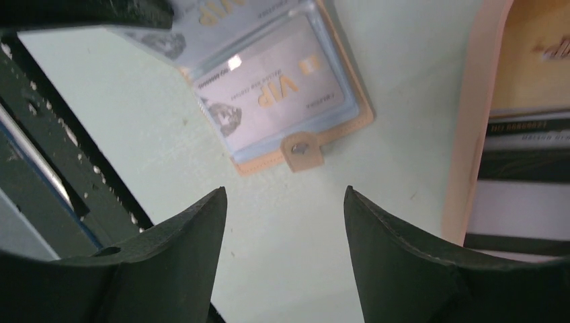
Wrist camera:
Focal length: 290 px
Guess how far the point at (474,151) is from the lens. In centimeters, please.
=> 13.5 cm
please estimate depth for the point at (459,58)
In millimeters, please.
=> 159 mm
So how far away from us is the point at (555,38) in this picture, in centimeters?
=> 13.2 cm
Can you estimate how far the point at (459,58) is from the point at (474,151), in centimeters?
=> 5.8 cm
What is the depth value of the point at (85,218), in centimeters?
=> 27.3 cm
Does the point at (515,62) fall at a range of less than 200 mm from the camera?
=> Yes
